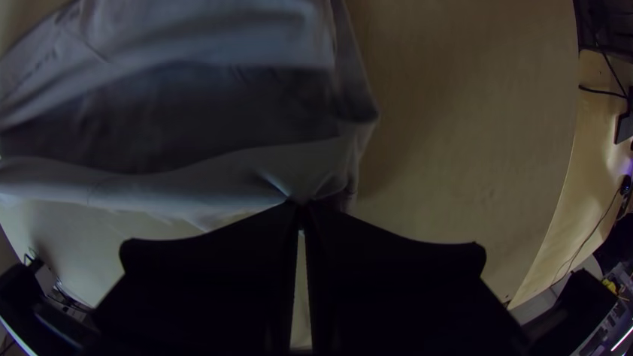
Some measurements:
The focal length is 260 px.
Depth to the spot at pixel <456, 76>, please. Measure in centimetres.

That's 16.6 cm.

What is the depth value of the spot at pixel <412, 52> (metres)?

It's about 0.158 m away.

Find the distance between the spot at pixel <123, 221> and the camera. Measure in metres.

It's about 0.219 m away.

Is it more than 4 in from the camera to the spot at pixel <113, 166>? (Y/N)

Y

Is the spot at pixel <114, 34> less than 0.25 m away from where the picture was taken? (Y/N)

Y

